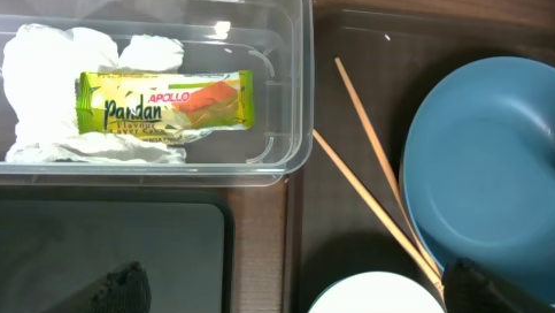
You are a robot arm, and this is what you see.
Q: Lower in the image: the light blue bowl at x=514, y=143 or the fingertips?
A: The fingertips.
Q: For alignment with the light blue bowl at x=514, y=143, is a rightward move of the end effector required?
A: Yes.
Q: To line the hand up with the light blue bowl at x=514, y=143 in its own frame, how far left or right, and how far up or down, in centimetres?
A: Right by 21.0 cm, down by 7.9 cm.
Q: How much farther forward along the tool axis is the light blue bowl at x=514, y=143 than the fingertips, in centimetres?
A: 24.9 cm.
